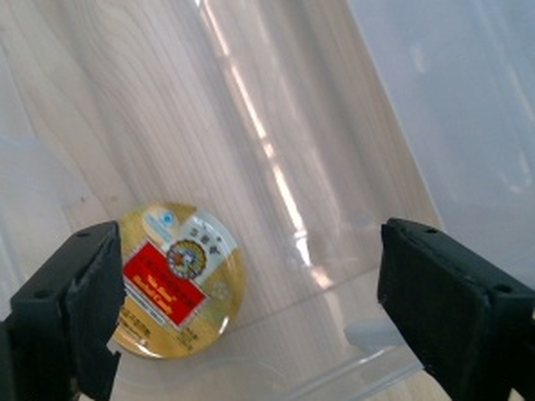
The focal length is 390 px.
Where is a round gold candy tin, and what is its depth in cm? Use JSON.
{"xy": [181, 257], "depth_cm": 17.8}
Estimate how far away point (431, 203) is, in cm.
22.6
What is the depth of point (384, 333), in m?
0.213
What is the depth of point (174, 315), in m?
0.175
